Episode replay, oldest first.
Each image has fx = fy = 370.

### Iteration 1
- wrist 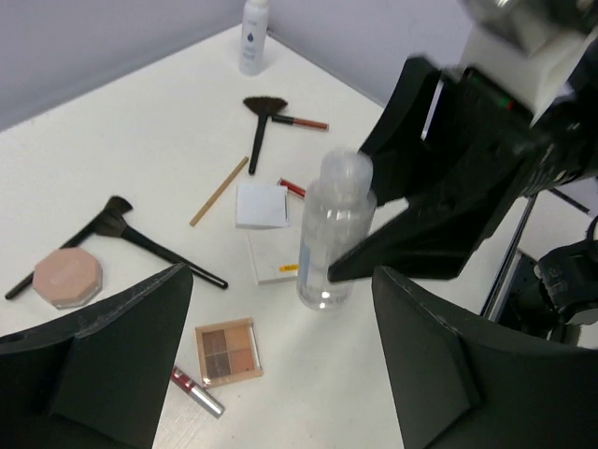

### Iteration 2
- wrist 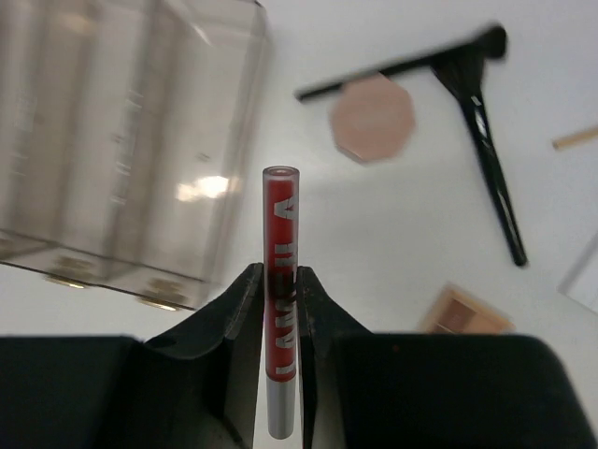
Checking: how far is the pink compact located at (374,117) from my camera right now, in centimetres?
26.8 centimetres
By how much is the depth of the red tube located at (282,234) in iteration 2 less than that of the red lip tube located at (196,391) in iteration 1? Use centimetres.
25.5 centimetres

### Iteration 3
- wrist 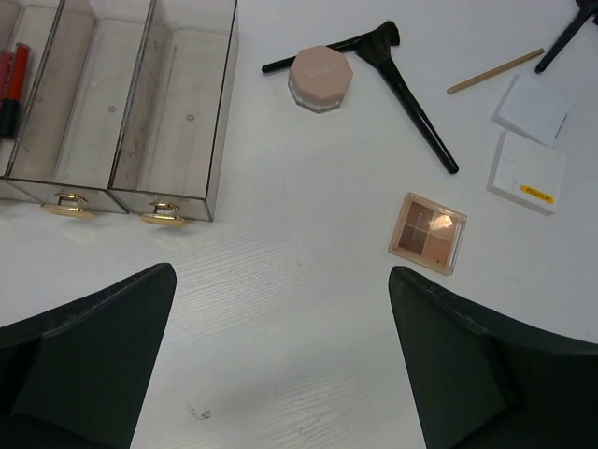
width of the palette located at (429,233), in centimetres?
6.9 centimetres
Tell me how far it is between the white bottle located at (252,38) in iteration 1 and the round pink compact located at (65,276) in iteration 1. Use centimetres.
49.3 centimetres
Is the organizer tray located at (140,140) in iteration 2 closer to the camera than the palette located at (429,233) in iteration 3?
yes
